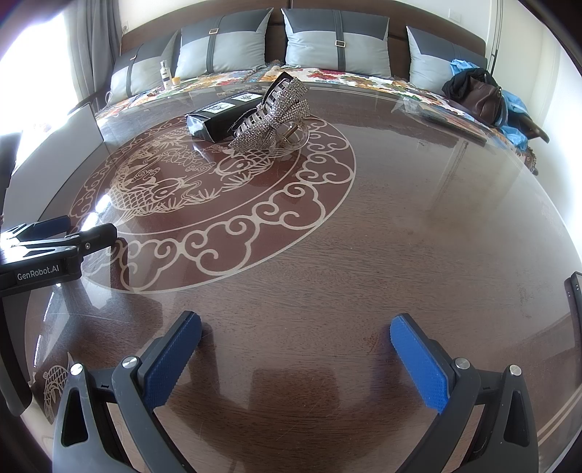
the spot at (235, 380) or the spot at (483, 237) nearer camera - The spot at (235, 380)
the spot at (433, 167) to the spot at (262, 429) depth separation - 13 cm
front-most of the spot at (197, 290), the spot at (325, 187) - The spot at (197, 290)
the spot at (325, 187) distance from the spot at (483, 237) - 15 cm
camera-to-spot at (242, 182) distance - 18 cm
